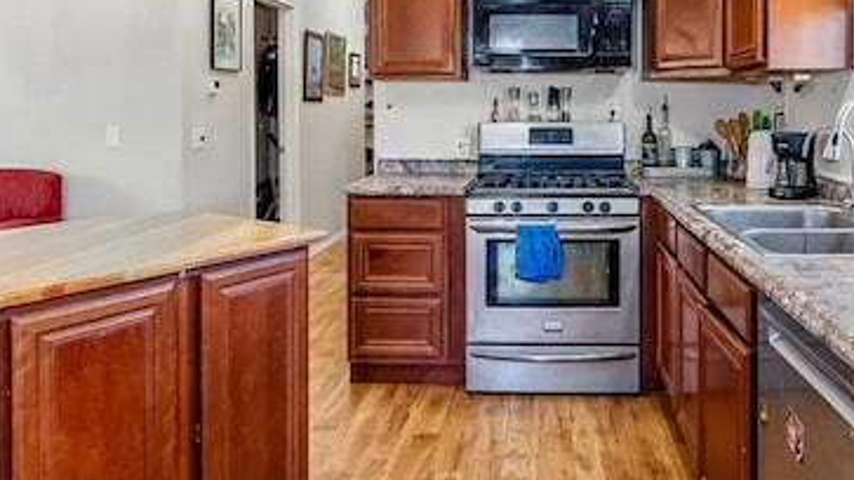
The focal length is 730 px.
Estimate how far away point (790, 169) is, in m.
2.771
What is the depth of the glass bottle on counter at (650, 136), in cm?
382.0
